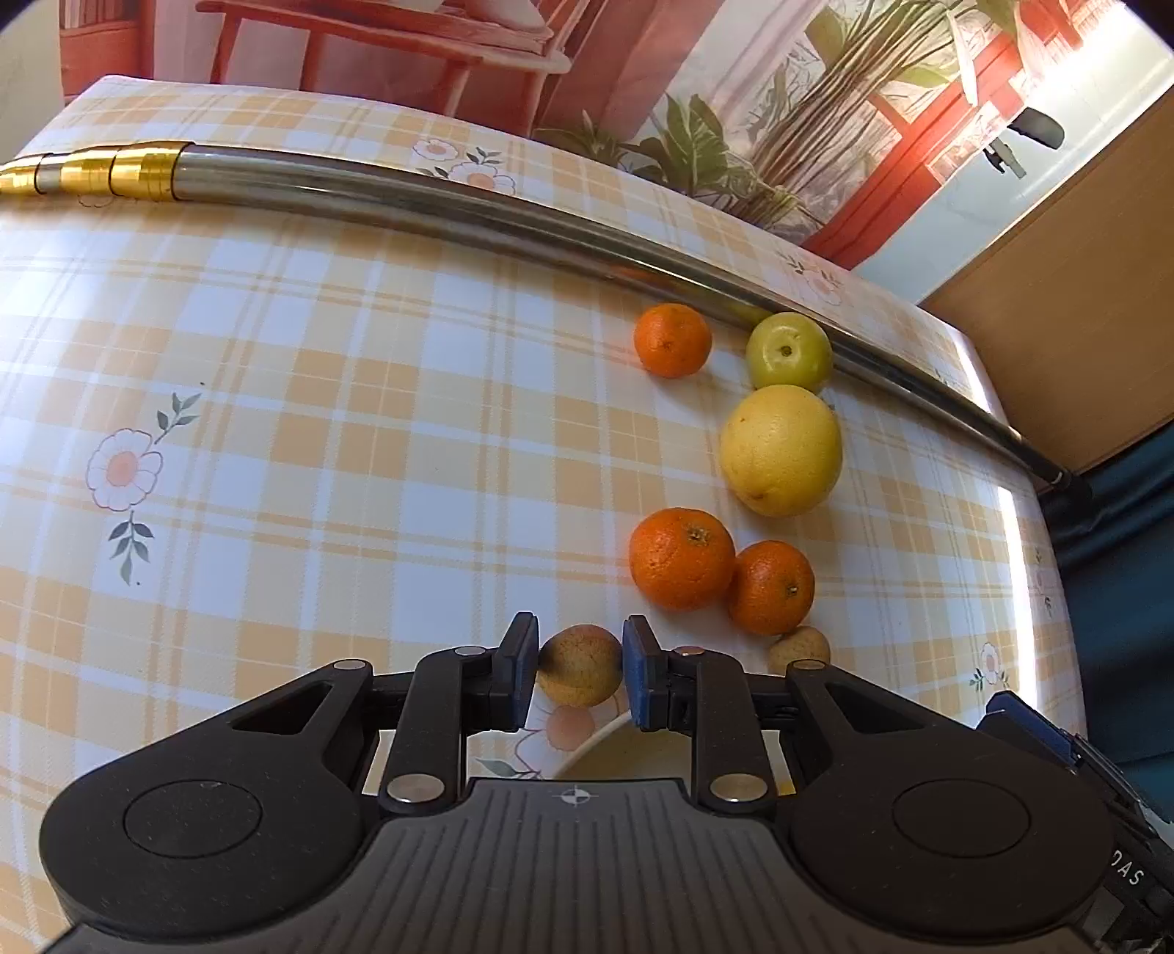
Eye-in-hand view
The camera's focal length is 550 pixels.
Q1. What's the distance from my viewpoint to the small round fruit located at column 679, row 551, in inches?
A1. 7.2 inches

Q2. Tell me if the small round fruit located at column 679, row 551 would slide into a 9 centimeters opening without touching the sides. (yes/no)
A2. yes

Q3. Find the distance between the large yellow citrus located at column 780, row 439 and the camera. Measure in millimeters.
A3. 205 millimeters

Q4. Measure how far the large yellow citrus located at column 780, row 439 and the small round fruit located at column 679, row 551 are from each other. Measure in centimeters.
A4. 6.5 centimeters

